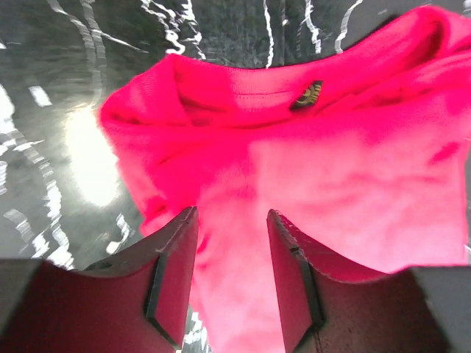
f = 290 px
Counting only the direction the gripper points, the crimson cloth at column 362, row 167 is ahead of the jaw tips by thirty-eight millimetres.
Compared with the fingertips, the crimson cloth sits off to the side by seventy-nine millimetres right.
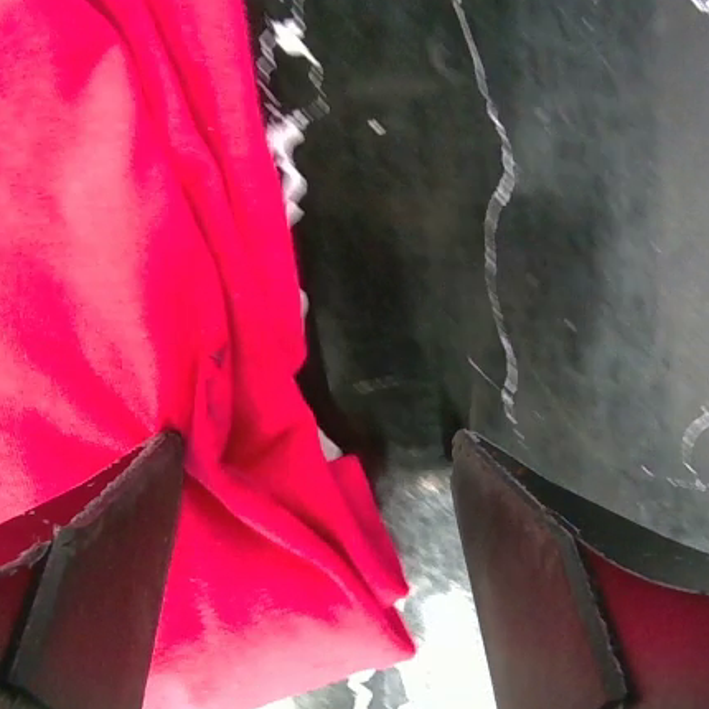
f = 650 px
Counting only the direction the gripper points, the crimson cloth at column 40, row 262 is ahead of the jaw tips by twenty-four millimetres.
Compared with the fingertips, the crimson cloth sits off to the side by fifty-eight millimetres left.
